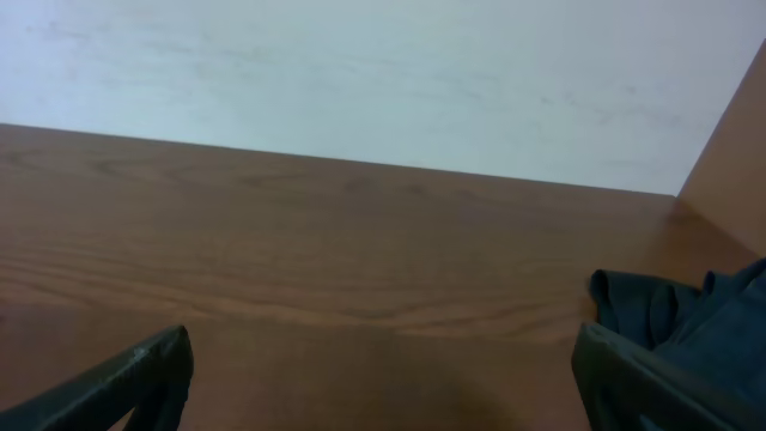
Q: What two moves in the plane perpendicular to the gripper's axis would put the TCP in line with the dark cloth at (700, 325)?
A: Right: 261 mm, then down: 142 mm
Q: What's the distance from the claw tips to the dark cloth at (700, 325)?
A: About 346 mm
